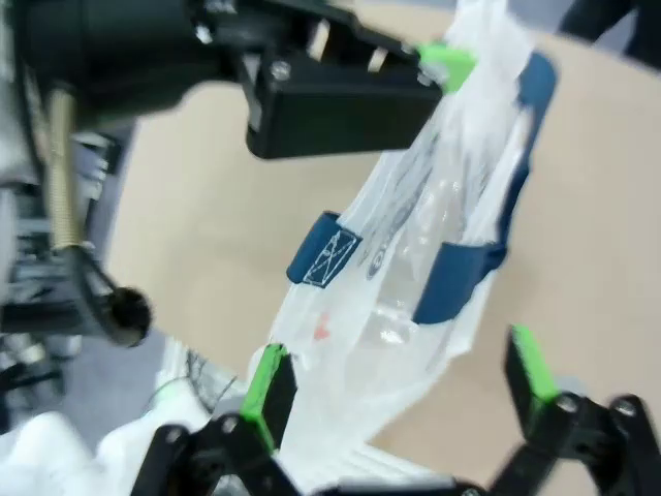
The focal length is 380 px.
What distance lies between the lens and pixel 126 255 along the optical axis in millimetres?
628

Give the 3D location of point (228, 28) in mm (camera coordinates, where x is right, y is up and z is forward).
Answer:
(-35, 85, 117)

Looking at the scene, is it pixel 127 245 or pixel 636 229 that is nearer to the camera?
pixel 636 229

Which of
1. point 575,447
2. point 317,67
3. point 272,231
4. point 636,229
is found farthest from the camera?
point 272,231

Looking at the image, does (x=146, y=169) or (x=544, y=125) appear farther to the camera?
(x=146, y=169)

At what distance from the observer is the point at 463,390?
1.318 ft

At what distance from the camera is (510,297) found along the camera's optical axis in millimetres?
389

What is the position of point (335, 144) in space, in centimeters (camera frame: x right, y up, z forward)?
(0.4, 4.2, 13.3)

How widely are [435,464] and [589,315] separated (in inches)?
10.06

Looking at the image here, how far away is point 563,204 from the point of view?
37.1cm

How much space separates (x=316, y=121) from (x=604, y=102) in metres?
0.45

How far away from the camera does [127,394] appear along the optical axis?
6.355 ft

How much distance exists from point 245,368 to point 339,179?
0.964 feet

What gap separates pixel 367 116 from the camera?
12.8 cm

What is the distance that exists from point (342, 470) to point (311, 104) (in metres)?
0.47

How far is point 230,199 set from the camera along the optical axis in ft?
1.79

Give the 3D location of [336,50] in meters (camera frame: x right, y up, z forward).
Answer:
(0.005, 0.089, 0.143)

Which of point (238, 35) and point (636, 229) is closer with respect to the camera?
point (238, 35)

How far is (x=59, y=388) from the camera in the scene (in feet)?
7.36

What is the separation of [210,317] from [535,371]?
507 mm

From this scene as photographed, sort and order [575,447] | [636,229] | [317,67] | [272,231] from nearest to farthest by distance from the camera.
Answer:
1. [575,447]
2. [317,67]
3. [636,229]
4. [272,231]

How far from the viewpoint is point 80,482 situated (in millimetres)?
447

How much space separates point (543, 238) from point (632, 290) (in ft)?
0.43
